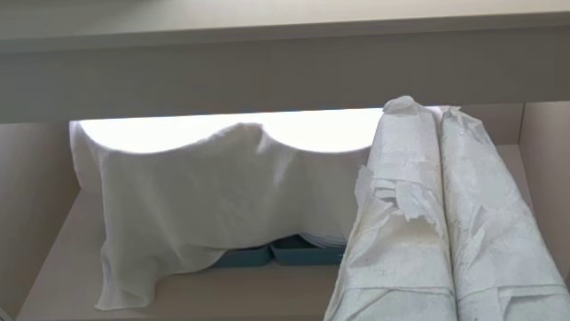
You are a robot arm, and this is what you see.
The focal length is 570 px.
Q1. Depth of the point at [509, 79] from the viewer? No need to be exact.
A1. Roughly 20 in.

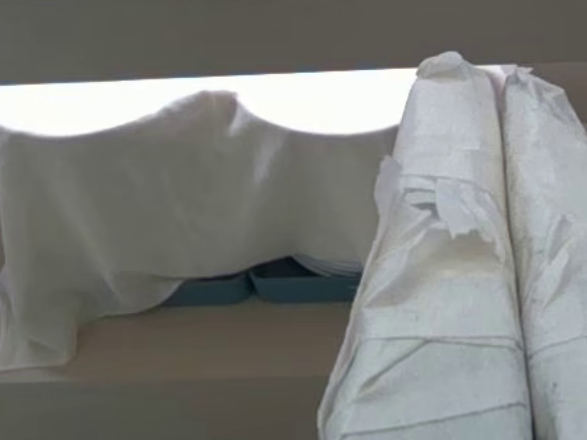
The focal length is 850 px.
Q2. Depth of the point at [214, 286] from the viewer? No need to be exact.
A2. Roughly 36 in.

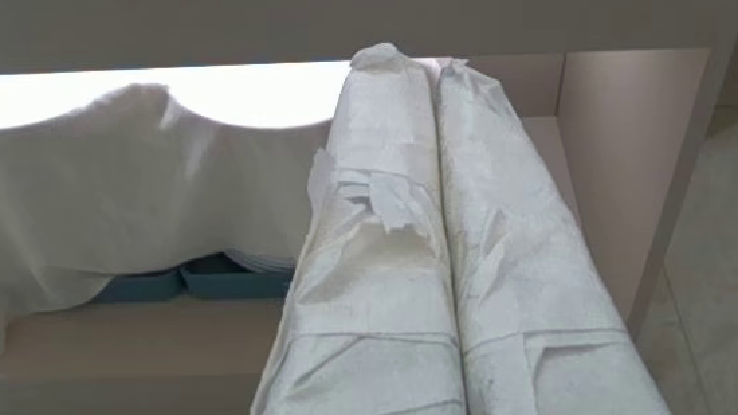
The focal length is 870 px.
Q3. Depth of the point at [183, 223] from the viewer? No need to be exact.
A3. Roughly 32 in.

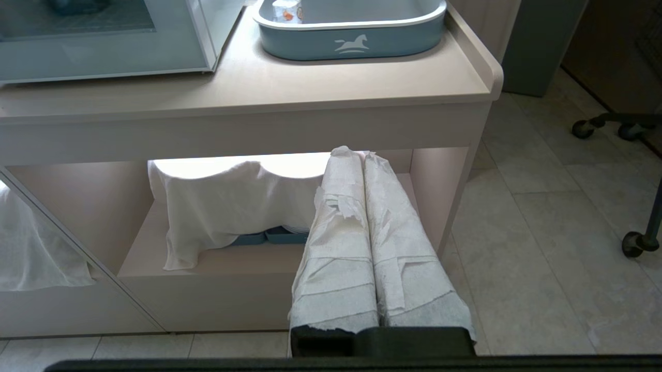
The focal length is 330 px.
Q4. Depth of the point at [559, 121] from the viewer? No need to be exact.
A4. Roughly 71 in.

